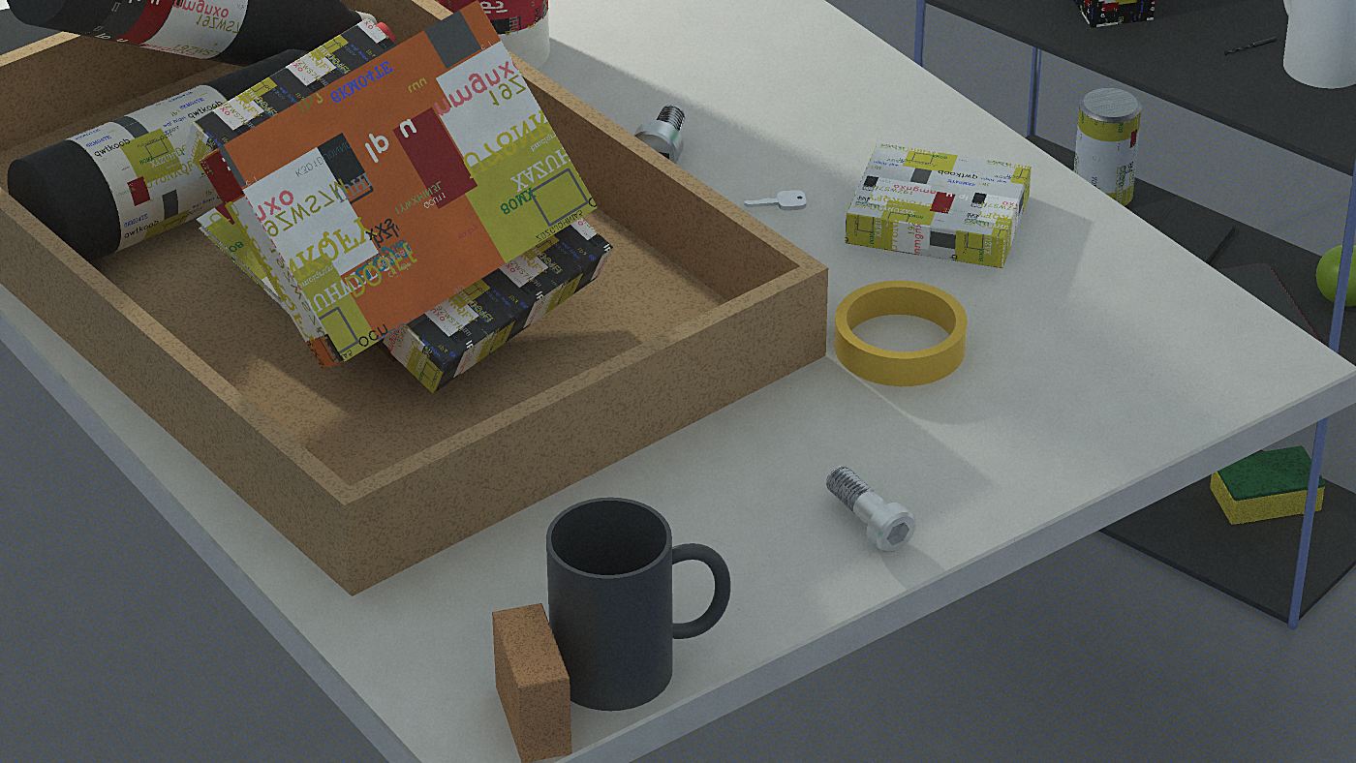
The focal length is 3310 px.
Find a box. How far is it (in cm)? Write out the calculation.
Position in the image: (398, 185)
Edges: (261, 266), (536, 103)
Apparent size = √((536 − 261)² + (266 − 103)²) = 320 px
Real size ≈ 21.8 cm
Distance from the camera = focal length × real size ÷ apparent size = 3310 × 21.8 ÷ 320 = 225.5 cm
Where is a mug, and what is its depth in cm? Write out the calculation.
Position in the image: (620, 599)
Edges: (636, 500), (643, 704)
Apparent size = √((643 − 636)² + (704 − 500)²) = 204 px
Real size ≈ 12.5 cm
Distance from the camera = focal length × real size ÷ apparent size = 3310 × 12.5 ÷ 204 = 202.8 cm
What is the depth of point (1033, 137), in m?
3.71
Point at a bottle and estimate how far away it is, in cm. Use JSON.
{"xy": [199, 24], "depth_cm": 241.1}
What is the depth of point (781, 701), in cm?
340.3
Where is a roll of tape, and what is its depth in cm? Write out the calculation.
Position in the image: (900, 362)
Edges: (835, 333), (966, 333)
Apparent size = 966 − 835 = 131 px
Real size ≈ 9.0 cm
Distance from the camera = focal length × real size ÷ apparent size = 3310 × 9.0 ÷ 131 = 227.4 cm
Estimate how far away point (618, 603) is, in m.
1.97
